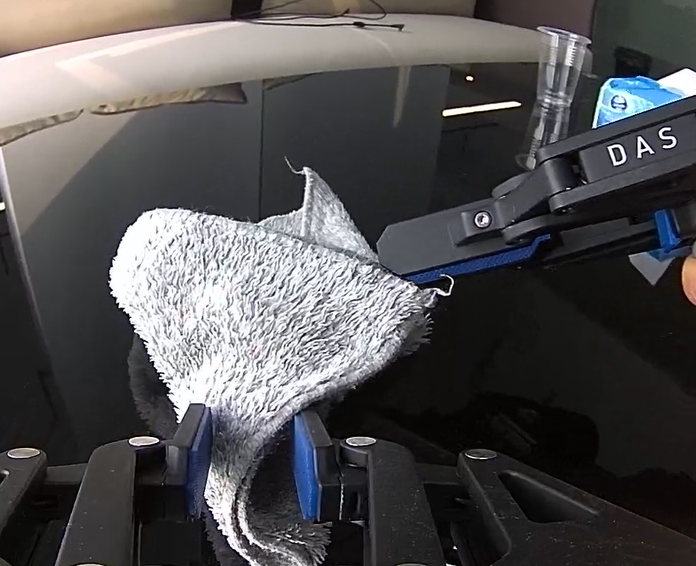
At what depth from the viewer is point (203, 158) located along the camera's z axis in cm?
41.0

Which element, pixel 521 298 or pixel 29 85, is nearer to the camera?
pixel 521 298

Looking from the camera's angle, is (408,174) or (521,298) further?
(408,174)

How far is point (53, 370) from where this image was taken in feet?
0.703

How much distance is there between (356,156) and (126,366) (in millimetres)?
272

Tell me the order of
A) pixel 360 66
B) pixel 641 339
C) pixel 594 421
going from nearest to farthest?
pixel 594 421 < pixel 641 339 < pixel 360 66

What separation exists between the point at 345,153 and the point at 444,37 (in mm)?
992

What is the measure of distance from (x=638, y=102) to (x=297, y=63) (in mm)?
662

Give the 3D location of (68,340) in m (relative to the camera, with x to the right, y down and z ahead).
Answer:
(-0.128, 0.027, 0.232)

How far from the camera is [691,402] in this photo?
0.235m

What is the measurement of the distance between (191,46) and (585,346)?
3.013ft

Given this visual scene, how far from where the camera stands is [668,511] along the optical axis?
18.1cm

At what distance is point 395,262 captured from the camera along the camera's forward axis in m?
0.183

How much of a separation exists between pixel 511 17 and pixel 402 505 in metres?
2.164

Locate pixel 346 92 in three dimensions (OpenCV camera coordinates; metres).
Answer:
(0.003, -0.210, 0.589)

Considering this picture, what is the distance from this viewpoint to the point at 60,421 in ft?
0.628

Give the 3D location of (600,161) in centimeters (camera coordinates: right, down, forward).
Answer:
(7.4, -3.4, 14.4)

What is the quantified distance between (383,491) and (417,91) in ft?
1.988

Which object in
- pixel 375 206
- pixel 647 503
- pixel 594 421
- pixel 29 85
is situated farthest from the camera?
pixel 29 85

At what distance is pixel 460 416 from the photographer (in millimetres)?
216

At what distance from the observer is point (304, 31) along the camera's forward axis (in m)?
1.115

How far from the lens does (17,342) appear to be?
8.85 inches
